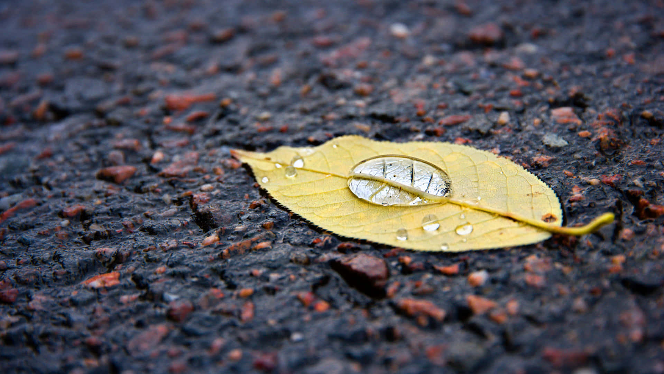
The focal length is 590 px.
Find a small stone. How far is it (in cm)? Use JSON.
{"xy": [363, 272], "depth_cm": 9.0}
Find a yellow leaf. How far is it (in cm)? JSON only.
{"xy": [413, 194], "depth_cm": 9.9}
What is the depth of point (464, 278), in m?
0.09
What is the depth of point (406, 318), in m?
0.08
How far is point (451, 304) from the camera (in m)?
0.09
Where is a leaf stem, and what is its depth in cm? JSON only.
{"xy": [543, 223], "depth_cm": 9.1}
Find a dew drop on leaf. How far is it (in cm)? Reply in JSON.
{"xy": [398, 181], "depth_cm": 10.1}
